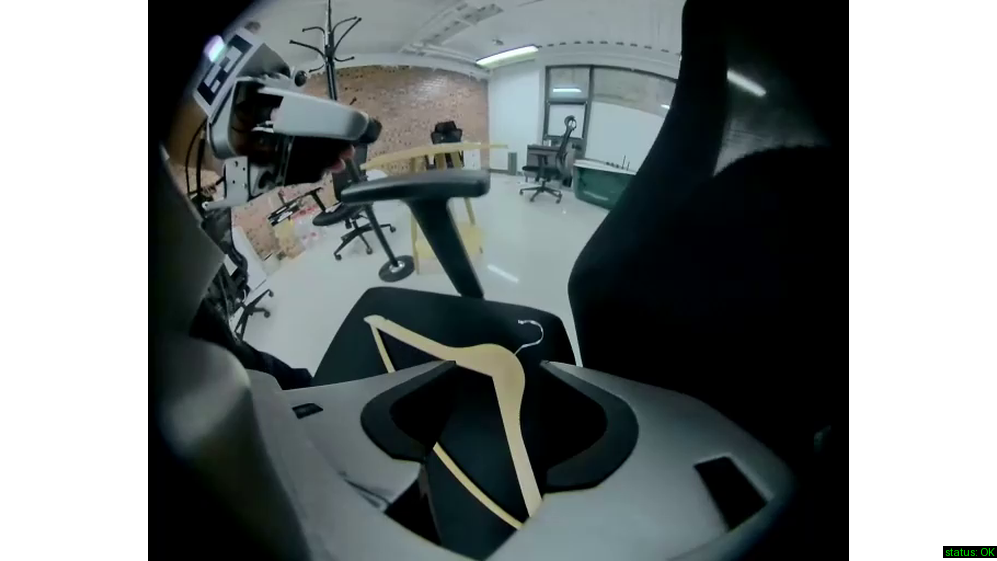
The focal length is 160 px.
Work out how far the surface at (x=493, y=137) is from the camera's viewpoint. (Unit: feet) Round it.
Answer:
19 ft
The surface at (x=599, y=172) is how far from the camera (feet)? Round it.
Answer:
9 ft
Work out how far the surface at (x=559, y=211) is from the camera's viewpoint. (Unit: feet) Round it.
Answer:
11 ft
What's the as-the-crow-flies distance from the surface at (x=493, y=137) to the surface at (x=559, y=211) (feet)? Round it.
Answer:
18 ft
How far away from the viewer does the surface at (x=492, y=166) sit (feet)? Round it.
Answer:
22 ft
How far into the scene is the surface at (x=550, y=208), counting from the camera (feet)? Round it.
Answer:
11 ft
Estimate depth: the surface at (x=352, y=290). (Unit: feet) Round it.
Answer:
6 ft
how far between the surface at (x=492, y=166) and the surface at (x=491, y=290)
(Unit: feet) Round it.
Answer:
24 ft
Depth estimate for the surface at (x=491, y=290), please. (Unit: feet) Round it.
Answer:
6 ft
